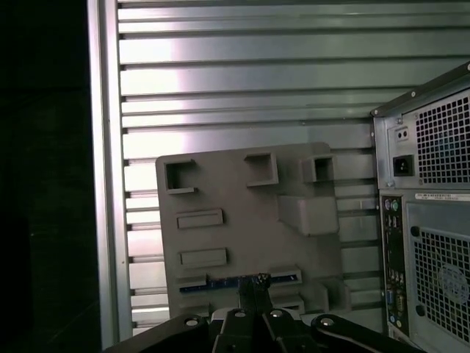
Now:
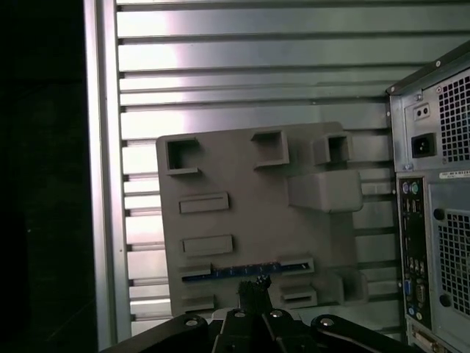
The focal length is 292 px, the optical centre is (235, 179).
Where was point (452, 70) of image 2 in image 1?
[426, 100]
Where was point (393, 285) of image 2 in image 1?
[377, 294]
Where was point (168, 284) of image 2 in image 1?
[167, 293]
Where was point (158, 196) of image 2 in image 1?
[157, 212]
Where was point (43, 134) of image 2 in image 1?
[46, 140]
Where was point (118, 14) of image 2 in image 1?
[120, 42]
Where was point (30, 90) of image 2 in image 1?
[33, 97]
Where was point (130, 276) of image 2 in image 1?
[131, 286]
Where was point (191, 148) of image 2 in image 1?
[188, 167]
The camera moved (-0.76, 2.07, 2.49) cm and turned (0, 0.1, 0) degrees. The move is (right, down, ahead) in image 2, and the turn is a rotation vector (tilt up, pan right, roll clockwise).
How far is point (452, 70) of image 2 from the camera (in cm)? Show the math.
Same point in image 1: (426, 100)
Lens distortion: small
With the camera's turn undone = (426, 100) rotated by (0, -0.1, 0) degrees = (425, 100)
Disparity in y = 100 − 70 = 30 px
Pixels from centre = 100 − 179 = -79 px
Depth = (focal length × move down − pixels from centre × move ahead) / disparity = (292 × 2.07 − (-79) × 2.49) / 30 = (604.44 − (-196.71)) / 30 = 801.15 / 30 = 26.7 cm
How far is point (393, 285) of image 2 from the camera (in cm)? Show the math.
Same point in image 1: (377, 294)
Lens distortion: small
With the camera's turn undone = (377, 294) rotated by (0, -0.1, 0) degrees = (376, 294)
Disparity in x = 376 − 393 = -17 px
Pixels from centre = 376 − 235 = 141 px
Depth = (focal length × move right − pixels from centre × move ahead) / disparity = (292 × (-0.76) − 141 × 2.49) / (-17) = (-221.92 − 351.09) / (-17) = -573.01 / (-17) = 33.7 cm
